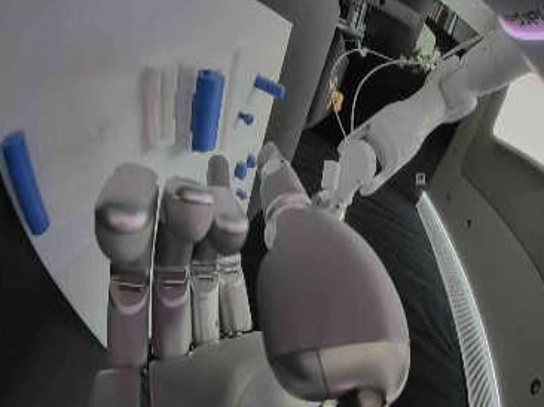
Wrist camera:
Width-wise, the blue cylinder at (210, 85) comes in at 2.5 cm.
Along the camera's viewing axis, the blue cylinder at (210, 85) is 14.9 cm out.
